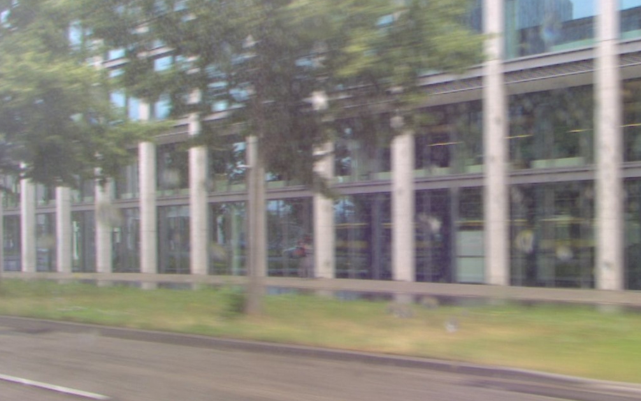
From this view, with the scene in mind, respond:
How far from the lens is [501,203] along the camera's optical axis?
67.0ft

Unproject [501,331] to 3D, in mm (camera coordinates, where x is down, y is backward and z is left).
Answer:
(2050, -9814, -2948)

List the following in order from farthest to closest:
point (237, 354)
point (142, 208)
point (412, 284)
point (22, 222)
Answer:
point (22, 222) > point (142, 208) > point (412, 284) > point (237, 354)

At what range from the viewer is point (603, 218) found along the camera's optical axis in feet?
59.7

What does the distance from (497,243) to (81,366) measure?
49.5ft

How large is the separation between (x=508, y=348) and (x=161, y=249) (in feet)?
102

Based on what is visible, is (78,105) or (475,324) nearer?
(475,324)

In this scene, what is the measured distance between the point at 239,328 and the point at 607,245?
1231 cm

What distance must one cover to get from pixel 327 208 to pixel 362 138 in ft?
40.3

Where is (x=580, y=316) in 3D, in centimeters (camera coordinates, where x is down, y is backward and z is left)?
(220, -1177, -515)

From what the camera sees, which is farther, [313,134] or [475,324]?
[313,134]

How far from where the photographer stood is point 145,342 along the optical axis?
34.8 ft

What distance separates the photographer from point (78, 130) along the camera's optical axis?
1759 cm

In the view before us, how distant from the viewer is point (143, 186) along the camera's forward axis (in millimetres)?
32701

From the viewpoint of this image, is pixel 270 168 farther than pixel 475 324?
Yes

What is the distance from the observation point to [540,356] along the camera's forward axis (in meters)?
7.88

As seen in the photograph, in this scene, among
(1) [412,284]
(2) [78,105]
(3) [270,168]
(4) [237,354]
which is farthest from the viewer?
(1) [412,284]

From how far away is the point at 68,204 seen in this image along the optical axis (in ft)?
123

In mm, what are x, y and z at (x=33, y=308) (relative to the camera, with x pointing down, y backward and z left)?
(2329, -14708, 6291)

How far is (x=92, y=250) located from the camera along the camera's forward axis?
42451 millimetres

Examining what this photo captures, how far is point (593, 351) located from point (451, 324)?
3.43 metres

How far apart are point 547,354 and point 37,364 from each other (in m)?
6.69

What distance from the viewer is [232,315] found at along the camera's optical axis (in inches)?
492
